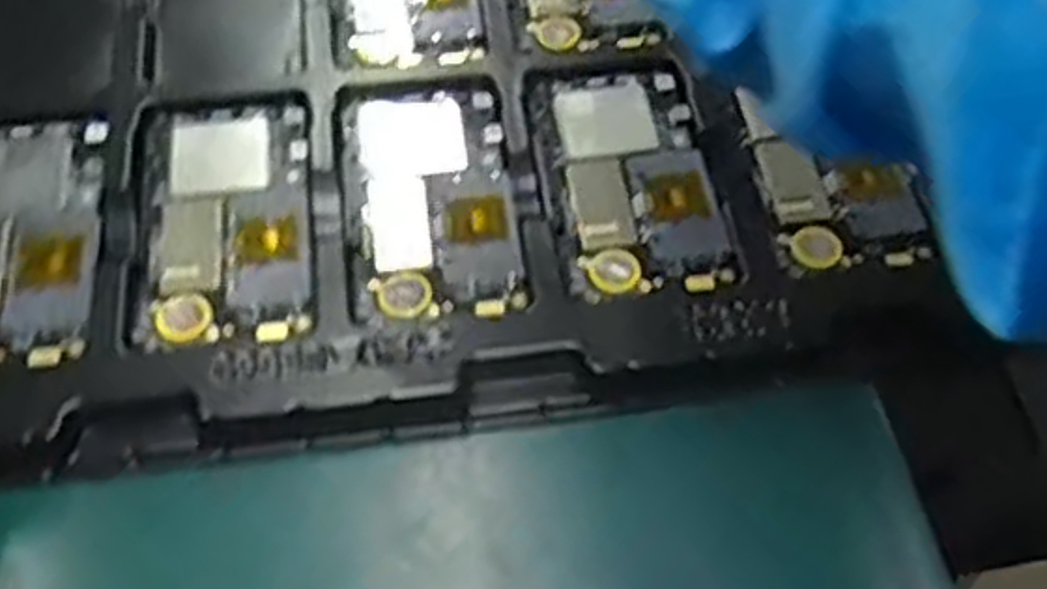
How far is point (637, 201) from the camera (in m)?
0.501
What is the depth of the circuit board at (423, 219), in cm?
49.4
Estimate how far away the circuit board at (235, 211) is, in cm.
48.4
